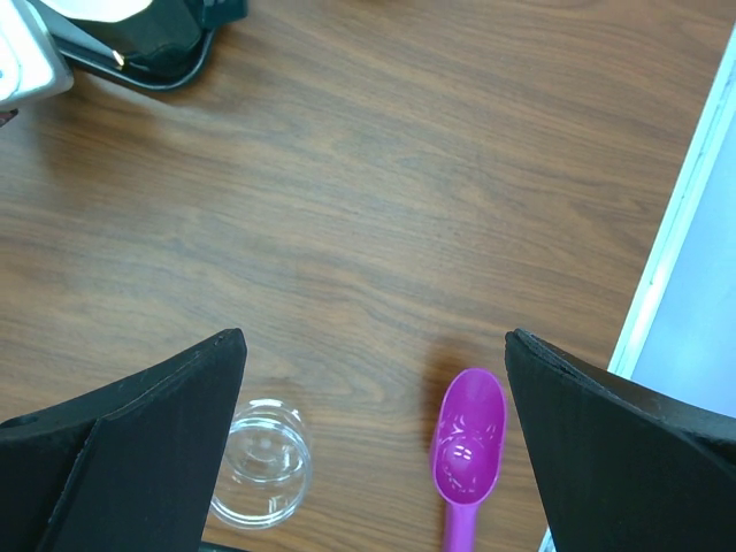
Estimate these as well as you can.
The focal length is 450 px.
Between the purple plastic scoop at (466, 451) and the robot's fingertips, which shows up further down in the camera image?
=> the purple plastic scoop at (466, 451)
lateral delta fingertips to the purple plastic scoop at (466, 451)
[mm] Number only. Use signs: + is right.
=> 80
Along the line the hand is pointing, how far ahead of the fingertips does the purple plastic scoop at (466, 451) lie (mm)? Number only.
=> 59
